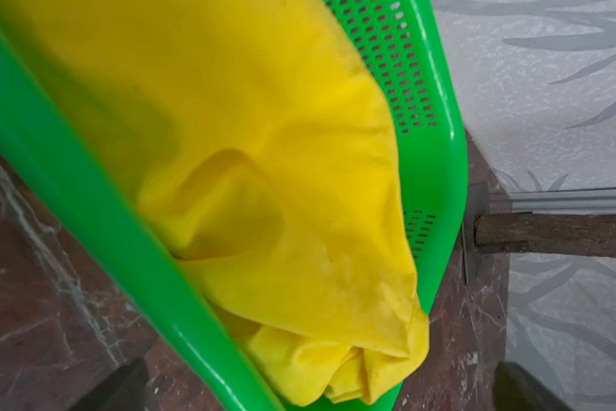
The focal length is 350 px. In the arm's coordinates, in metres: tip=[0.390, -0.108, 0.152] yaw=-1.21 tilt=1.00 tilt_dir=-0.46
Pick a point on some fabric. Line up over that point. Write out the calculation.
Fabric: pixel (173, 107)
Where the gripper would land: (221, 348)
Gap right in the picture ≈ -0.015 m
Gap up in the picture ≈ 0.080 m
Picture right, in the arm's axes = (cos(yaw), sin(yaw)) = (cos(-1.21), sin(-1.21)) = (0.353, -0.936)
Picture up, in the arm's axes = (-sin(yaw), cos(yaw)) = (0.936, 0.353)
Move = gap right × picture right + gap up × picture up = -0.015 × (0.353, -0.936) + 0.080 × (0.936, 0.353) = (0.070, 0.042) m
Goal = tip + move = (0.390, -0.108) + (0.070, 0.042) = (0.460, -0.066) m
Distance to move = √(0.070² + 0.042²) = 0.082 m
Lined up before the move (within 0.02 m)? 0.082 ≥ 0.02, so no
